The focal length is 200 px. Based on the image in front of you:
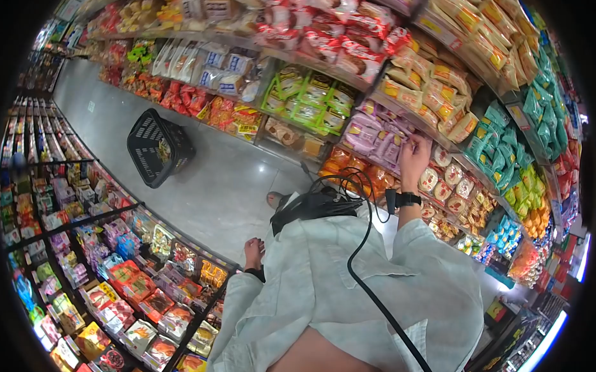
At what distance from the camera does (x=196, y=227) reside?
152.6 centimetres

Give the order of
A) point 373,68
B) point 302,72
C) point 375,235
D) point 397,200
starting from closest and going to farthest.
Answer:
point 373,68, point 375,235, point 397,200, point 302,72

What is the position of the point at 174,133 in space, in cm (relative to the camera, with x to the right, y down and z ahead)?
(-90.9, -38.3, 119.8)

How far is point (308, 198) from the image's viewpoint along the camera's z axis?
1.779 ft

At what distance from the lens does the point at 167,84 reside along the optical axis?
0.783m

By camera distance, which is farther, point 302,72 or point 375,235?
point 302,72

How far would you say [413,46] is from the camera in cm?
29.4

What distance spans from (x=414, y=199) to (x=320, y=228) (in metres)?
0.255

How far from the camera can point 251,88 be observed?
58.1cm

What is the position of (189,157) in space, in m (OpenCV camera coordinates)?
(-0.887, -0.233, 1.424)

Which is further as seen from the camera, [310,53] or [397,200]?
[397,200]

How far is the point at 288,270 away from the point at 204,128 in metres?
1.462

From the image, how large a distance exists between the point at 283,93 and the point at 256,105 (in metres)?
0.098

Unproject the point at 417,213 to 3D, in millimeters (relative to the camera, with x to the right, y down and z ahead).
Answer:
(313, 72, 440)

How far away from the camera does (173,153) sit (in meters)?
1.052

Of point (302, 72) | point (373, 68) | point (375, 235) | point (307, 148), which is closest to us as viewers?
point (373, 68)

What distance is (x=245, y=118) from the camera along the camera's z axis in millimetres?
795

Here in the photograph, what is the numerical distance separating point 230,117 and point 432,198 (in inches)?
35.08

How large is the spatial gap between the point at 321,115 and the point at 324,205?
28.2 cm

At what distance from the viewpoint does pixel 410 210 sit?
0.445 meters

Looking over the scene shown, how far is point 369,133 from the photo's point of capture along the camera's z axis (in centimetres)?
57.1

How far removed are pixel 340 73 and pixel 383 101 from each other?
127 millimetres

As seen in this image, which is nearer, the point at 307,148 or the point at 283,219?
the point at 283,219
